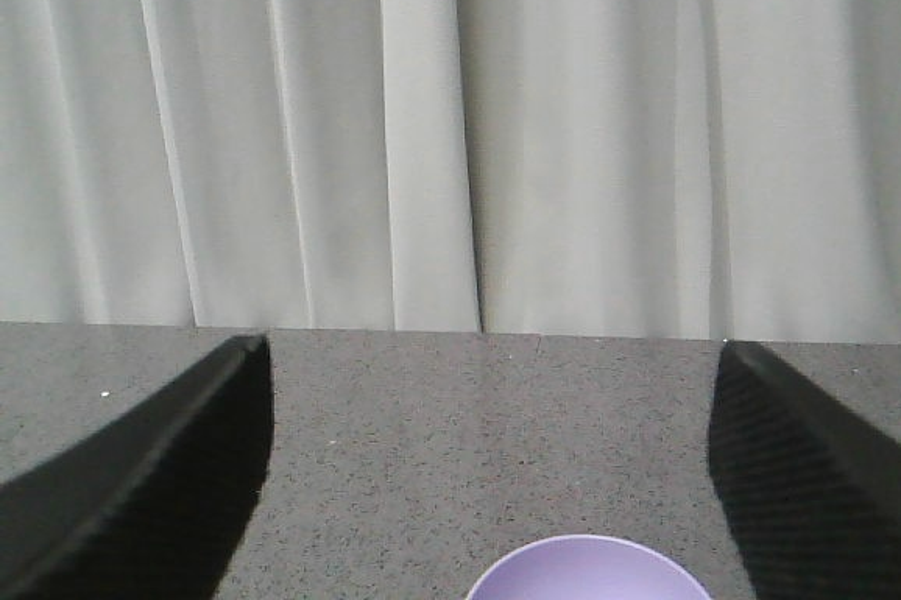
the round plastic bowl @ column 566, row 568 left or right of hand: Right.
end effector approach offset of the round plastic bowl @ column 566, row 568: 23.9 centimeters.
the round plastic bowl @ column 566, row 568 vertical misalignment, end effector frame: Down by 28.6 centimeters.
